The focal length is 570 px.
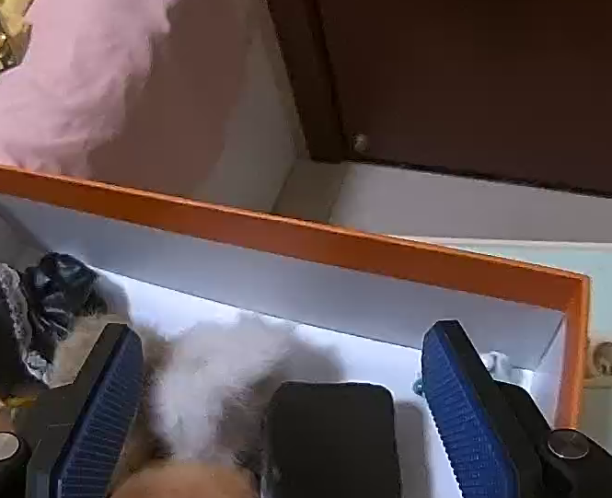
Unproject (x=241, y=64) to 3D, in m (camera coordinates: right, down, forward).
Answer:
(-0.087, -0.250, 0.746)

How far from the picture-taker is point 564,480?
71mm

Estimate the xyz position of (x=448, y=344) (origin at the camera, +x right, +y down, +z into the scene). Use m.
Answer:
(0.027, 0.019, 0.106)

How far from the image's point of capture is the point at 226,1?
67.4cm

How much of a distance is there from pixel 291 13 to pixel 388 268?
68.1 cm

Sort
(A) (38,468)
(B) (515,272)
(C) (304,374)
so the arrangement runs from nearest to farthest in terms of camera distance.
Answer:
(A) (38,468) → (B) (515,272) → (C) (304,374)

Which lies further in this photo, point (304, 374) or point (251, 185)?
point (251, 185)

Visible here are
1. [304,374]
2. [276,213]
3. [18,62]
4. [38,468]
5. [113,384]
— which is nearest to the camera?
[38,468]

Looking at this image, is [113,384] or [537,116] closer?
[113,384]

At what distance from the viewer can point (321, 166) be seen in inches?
39.82

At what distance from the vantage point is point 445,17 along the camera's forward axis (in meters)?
0.685

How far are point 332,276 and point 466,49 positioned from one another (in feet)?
2.100

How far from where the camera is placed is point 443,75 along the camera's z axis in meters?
0.769

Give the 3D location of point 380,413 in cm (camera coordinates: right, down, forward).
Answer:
(2.2, 4.9, 16.5)

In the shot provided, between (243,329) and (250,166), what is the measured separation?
0.668m

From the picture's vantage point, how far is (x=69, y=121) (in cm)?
49.3

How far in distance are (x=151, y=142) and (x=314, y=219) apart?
414mm

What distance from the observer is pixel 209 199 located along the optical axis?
73.2cm

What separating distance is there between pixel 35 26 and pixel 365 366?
23.26 inches

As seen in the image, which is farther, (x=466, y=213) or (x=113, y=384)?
(x=466, y=213)

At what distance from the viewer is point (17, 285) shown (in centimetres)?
19.7

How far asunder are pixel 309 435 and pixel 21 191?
143 millimetres

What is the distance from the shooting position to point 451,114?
0.830 m
